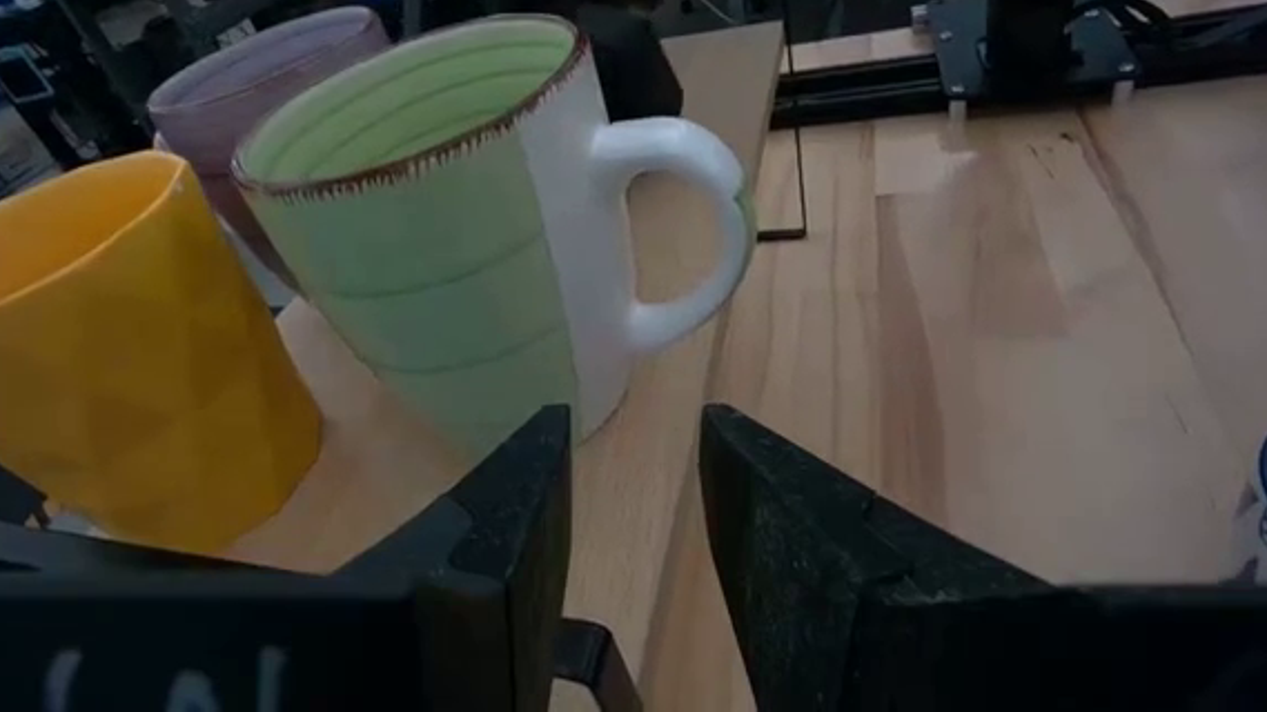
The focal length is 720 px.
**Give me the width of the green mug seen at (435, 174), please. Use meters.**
0.108 m

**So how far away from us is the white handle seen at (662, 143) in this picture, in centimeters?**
15.7 cm

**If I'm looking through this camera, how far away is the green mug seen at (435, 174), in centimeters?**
13.8 cm

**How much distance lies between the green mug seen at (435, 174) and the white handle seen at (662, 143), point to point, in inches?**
2.0 in

